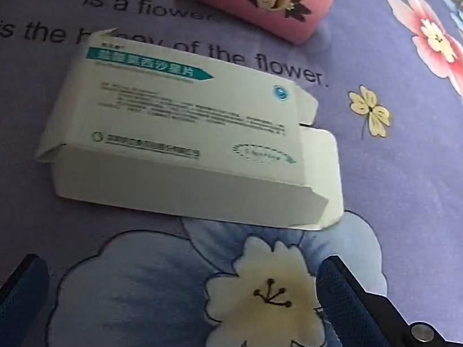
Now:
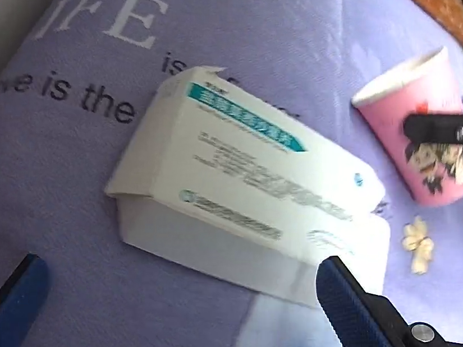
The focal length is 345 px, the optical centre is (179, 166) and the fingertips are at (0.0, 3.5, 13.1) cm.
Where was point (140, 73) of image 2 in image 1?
[67, 10]
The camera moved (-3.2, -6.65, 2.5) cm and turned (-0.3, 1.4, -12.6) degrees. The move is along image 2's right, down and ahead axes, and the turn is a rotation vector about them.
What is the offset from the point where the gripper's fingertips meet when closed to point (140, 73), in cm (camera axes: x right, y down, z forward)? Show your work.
Match in image 1: (67, 10)
Lens distortion: too large to triangulate
Depth by eye ≈ 16.3 cm
Right of the camera = (x - centre x) · depth / focal length = (140 - 179) · 16.3 / 345 = -1.8 cm
Down from the camera = (y - centre y) · depth / focal length = (73 - 166) · 16.3 / 345 = -4.4 cm
From the fingertips = (right, down, depth) - fingertips = (-1.8, -4.4, 16.3) - (0.0, 3.5, 13.1) = (-1.8, -7.9, 3.2) cm
Is that point where the fingertips would close? no
